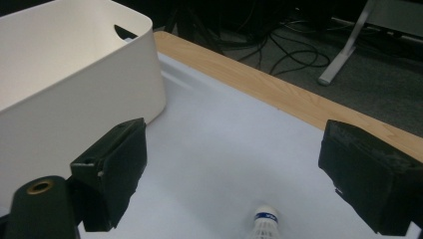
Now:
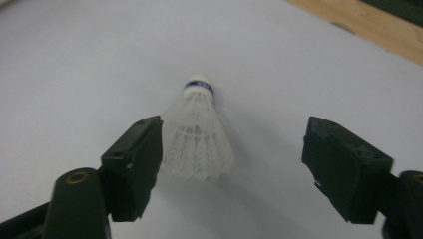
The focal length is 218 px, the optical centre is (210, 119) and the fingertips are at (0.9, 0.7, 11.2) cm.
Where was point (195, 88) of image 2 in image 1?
[265, 219]
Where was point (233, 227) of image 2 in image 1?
out of view
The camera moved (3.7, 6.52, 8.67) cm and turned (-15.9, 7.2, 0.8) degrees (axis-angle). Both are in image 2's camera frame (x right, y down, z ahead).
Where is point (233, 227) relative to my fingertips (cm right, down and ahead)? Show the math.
Match in image 1: out of view, so can't triangulate
Depth ≈ 15.7 cm
Right of the camera = (x - centre x) * depth / focal length = (233 - 210) * 15.7 / 218 = 1.7 cm
Down from the camera = (y - centre y) * depth / focal length = (227 - 119) * 15.7 / 218 = 7.8 cm
Offset = (right, down, depth) - fingertips = (1.7, 7.8, 15.7) - (0.9, 0.7, 11.2) = (0.8, 7.1, 4.5) cm
Would closing now pinch that exact spot? no
